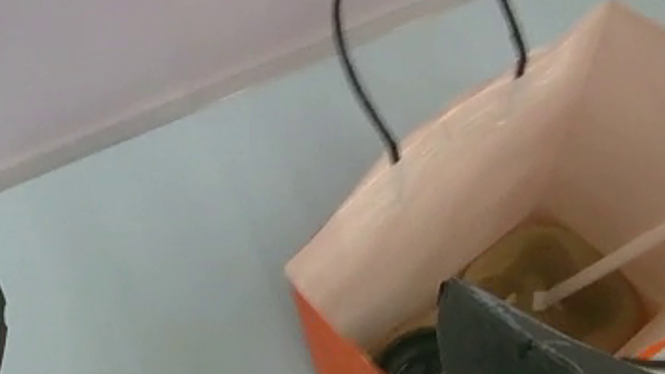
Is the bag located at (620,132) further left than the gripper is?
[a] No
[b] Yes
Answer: a
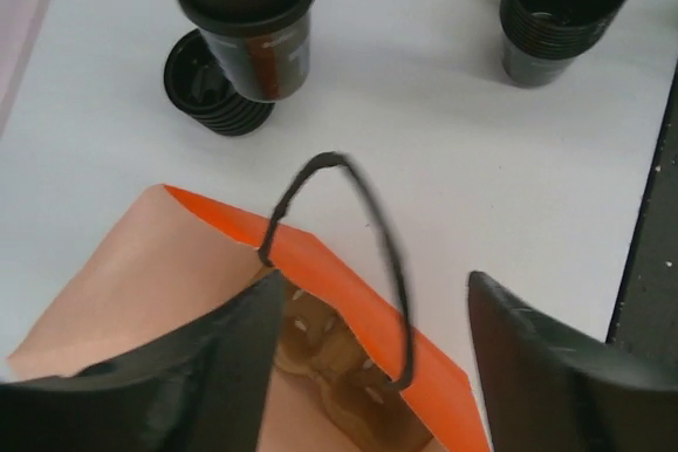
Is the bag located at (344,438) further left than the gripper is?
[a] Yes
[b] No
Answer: a
